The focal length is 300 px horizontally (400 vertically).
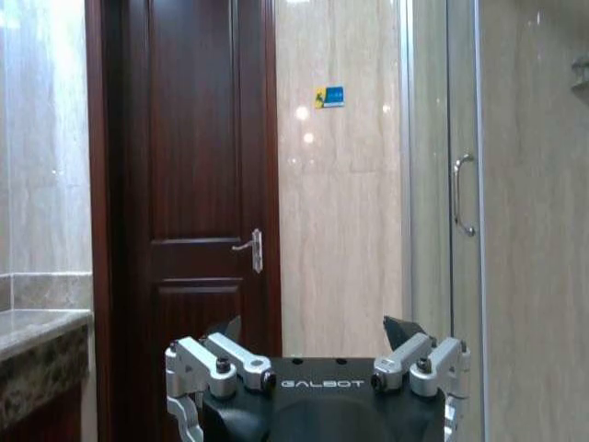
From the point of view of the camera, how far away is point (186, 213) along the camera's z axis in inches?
54.77

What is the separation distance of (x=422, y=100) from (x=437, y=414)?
1.281 m

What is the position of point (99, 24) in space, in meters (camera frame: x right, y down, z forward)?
(-0.856, -0.654, 1.288)

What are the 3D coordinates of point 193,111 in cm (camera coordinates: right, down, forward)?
(-48.1, -39.6, 138.5)

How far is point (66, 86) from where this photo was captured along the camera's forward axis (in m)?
1.331

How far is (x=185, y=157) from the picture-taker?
4.558ft

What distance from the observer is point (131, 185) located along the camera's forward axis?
1.404 m

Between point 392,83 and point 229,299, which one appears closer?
point 392,83

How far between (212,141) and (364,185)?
0.708m

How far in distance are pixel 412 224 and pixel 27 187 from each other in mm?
1708

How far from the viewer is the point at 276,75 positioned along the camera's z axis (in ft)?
4.154

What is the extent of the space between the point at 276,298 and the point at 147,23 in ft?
3.732

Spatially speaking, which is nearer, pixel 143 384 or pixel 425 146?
pixel 425 146

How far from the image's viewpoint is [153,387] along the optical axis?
1.395 m

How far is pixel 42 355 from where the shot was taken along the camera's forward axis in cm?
108.2

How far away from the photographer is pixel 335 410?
0.116 m

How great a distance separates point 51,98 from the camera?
1336 mm

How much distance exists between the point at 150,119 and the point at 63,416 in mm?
1031

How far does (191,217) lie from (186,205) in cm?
4.9

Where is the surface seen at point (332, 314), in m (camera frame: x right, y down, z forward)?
(0.151, 0.283, 1.271)

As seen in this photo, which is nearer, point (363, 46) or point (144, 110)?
point (363, 46)
